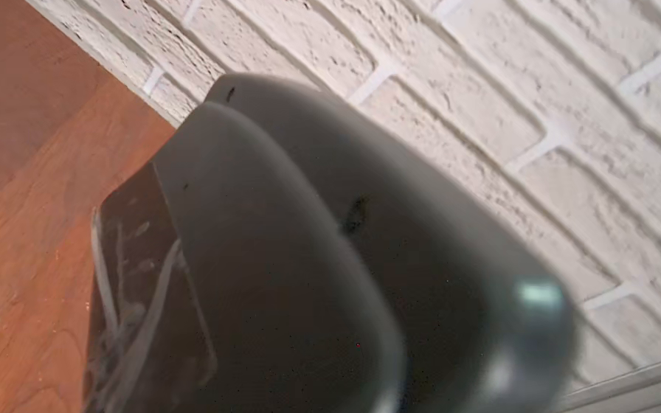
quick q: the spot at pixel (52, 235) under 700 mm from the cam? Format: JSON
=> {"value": true}
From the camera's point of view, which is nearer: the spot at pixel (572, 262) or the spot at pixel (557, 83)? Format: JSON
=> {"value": "spot at pixel (557, 83)"}
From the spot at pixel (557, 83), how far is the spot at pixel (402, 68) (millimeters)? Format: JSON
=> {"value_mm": 131}
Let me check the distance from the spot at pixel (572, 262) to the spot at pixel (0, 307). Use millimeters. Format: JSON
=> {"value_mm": 575}
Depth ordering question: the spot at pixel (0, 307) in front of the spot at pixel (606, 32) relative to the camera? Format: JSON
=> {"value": true}
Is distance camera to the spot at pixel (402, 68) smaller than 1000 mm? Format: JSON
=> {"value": true}
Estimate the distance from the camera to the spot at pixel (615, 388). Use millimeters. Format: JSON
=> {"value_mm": 563}
